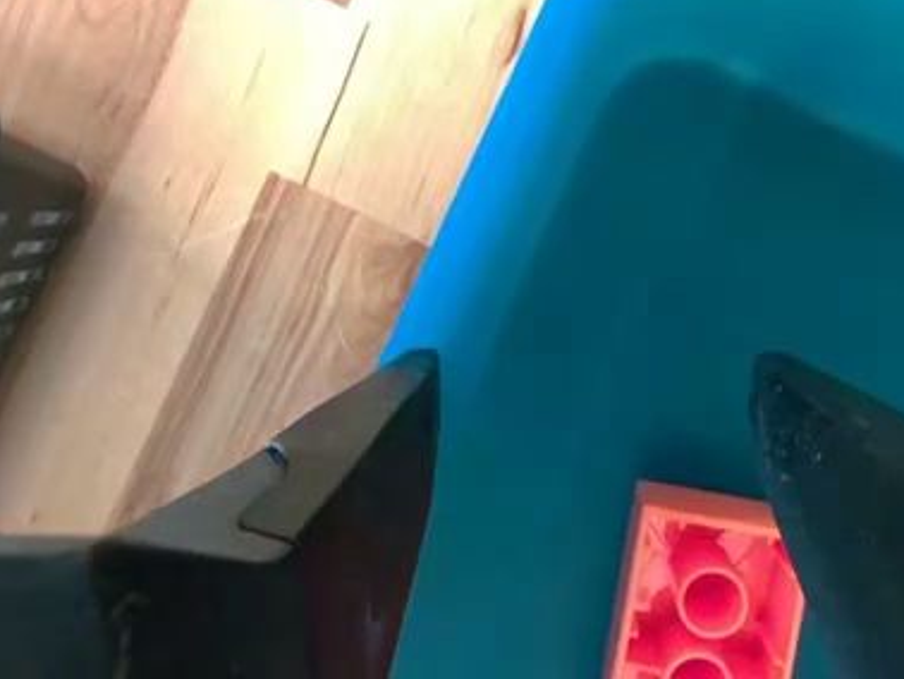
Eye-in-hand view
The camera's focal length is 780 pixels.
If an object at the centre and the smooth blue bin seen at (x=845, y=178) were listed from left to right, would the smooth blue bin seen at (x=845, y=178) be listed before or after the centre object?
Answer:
After
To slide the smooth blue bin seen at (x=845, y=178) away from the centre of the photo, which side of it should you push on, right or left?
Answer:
Left
